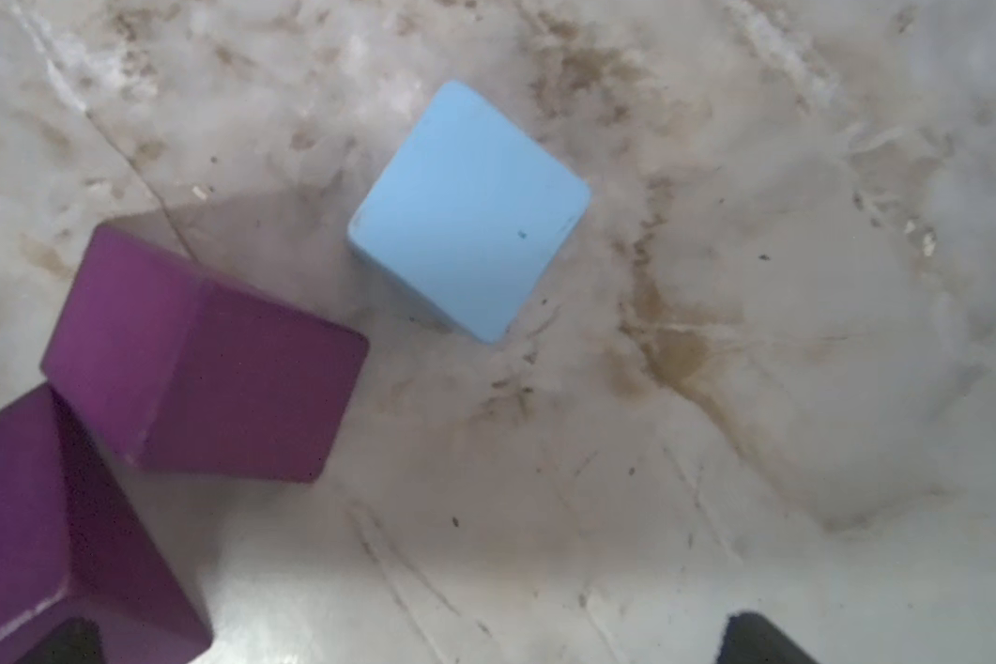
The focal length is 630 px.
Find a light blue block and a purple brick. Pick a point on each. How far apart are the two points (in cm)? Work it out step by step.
Light blue block: pixel (473, 206), depth ≈ 10.1 cm
Purple brick: pixel (36, 549), depth ≈ 10.1 cm
Difference across the image ≈ 8.7 cm
Depth difference = 10.1 − 10.1 = 0.0 cm
Distance = √(difference across the image² + depth difference²) = √(8.7² + 0.0²) = 8.7 cm
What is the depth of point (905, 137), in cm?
14.1
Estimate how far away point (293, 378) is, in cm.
11.5
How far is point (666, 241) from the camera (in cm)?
13.5
